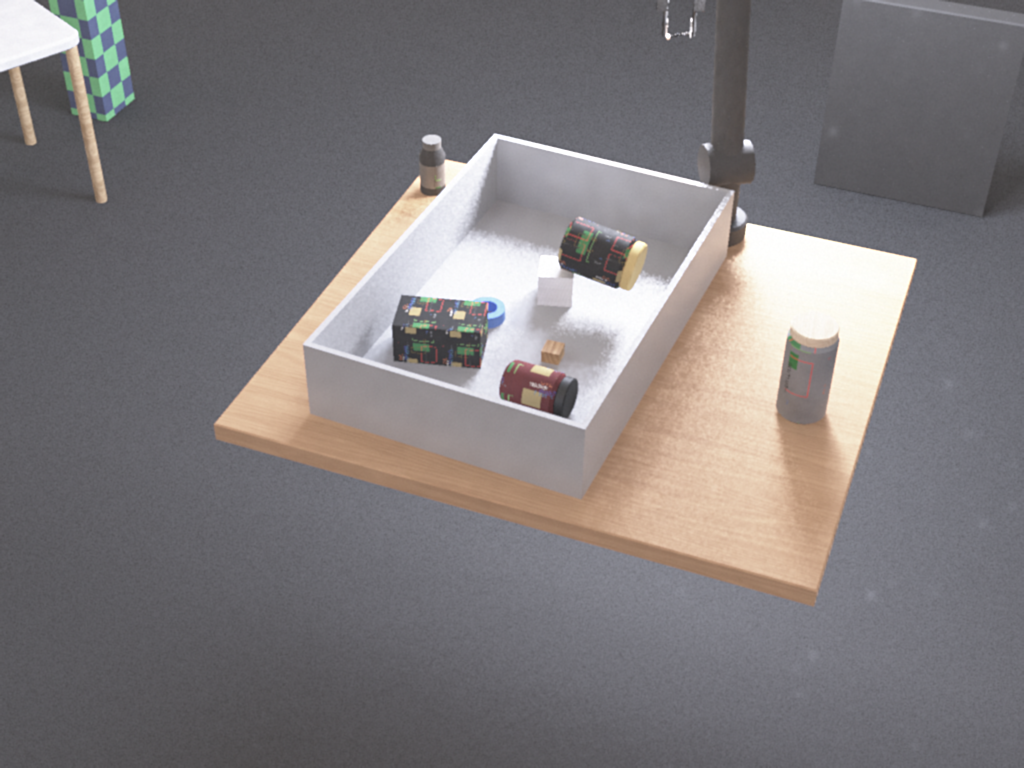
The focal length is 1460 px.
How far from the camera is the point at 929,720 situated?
8.226ft

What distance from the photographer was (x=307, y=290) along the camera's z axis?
3452 millimetres

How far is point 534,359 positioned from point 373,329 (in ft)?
0.77

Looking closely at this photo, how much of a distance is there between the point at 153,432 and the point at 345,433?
1216mm

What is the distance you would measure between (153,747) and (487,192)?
108.0cm

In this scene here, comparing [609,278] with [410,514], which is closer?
[609,278]

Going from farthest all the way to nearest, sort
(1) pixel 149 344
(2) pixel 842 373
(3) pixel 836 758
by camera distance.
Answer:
(1) pixel 149 344 > (3) pixel 836 758 > (2) pixel 842 373

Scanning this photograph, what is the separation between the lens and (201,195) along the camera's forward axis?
12.359 feet

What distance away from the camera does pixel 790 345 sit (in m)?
1.92

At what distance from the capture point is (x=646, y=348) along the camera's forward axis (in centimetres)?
197.3

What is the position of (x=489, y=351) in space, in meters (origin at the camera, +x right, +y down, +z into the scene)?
(-0.032, -0.047, 2.100)

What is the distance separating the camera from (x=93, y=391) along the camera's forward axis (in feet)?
10.38

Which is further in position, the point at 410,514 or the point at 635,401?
the point at 410,514

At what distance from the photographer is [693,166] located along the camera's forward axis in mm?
3895

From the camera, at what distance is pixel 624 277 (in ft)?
6.89

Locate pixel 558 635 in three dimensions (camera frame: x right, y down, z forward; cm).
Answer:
(8.4, 45.5, 264.6)

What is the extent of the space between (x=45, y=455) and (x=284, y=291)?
0.71 m
